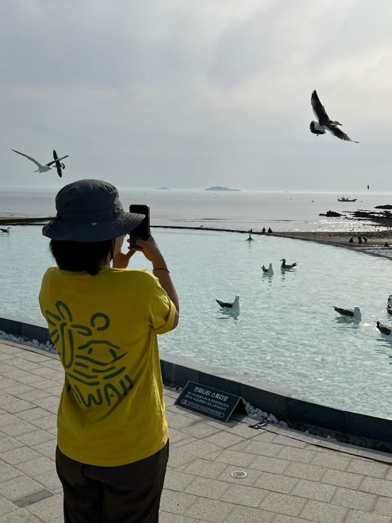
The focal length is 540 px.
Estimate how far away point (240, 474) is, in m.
4.453
